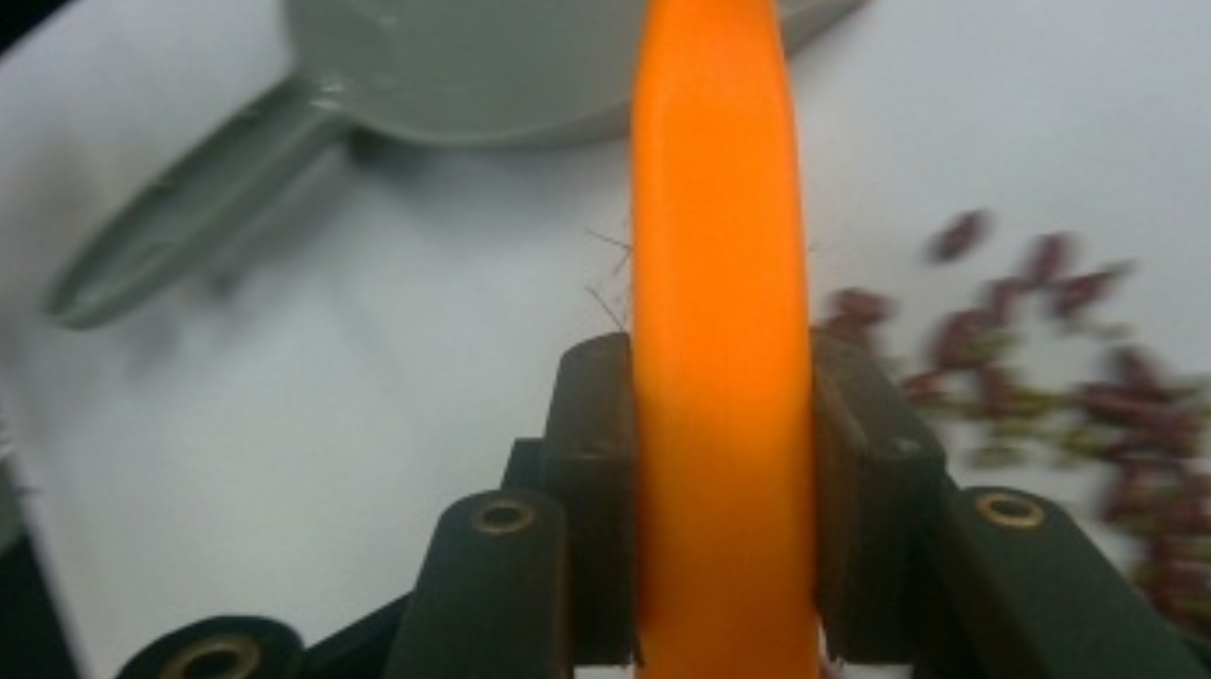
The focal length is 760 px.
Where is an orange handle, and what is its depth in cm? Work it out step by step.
Position in the image: (729, 631)
Edge pixels: (638, 406), (806, 405)
Span in pixels = √((806 − 638)² + (406 − 405)²) = 168 px
Real span ≈ 1.9 cm
Distance from the camera = focal length × real span / span in pixels = 760 × 1.9 / 168 = 8.6 cm
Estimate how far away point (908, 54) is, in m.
0.224
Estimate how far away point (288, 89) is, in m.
0.231
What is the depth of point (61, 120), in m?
0.308
